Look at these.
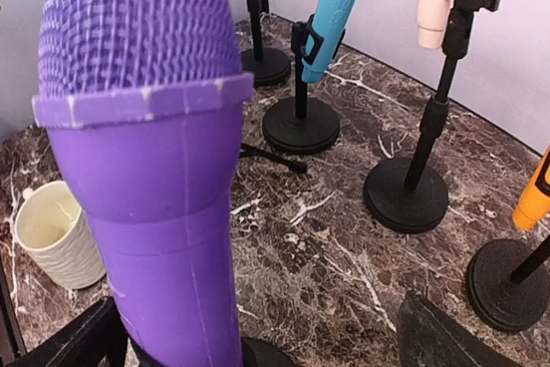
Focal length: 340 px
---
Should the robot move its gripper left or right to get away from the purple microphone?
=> right
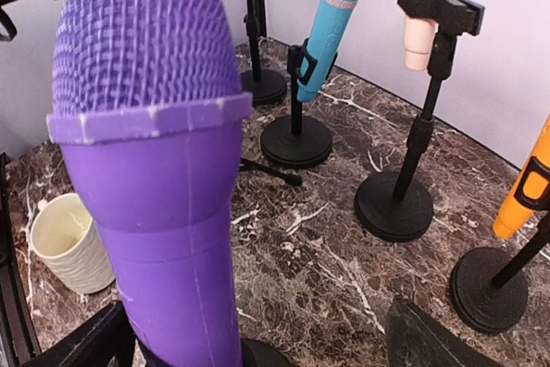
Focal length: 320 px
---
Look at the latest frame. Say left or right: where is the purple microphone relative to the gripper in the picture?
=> left
